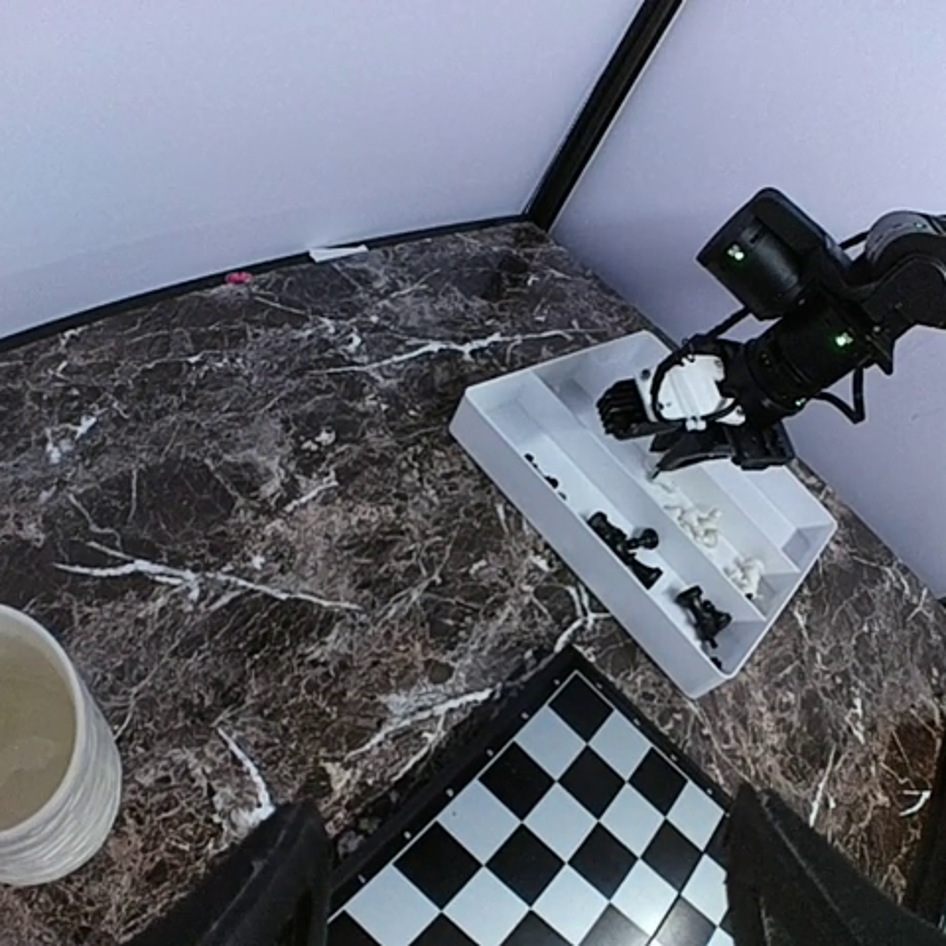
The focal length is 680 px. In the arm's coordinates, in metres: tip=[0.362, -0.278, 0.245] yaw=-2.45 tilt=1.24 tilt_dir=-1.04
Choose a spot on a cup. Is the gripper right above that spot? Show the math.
Cup: at (10, 769)
Where the gripper would land: (306, 936)
Error right in the picture ≈ -0.146 m
Error up in the picture ≈ 0.037 m
Picture right, in the arm's axes = (cos(yaw), sin(yaw)) = (cos(-2.45), sin(-2.45)) = (-0.770, -0.638)
Picture up, in the arm's axes = (-sin(yaw), cos(yaw)) = (0.638, -0.770)
Move = error right × picture right + error up × picture up = -0.146 × (-0.770, -0.638) + 0.037 × (0.638, -0.770) = (0.136, 0.065) m
Target = tip + move = (0.362, -0.278) + (0.136, 0.065) = (0.498, -0.213) m
Distance to move = √(0.136² + 0.065²) = 0.151 m
Lined up (within 0.02 m)? 0.151 ≥ 0.02, so no
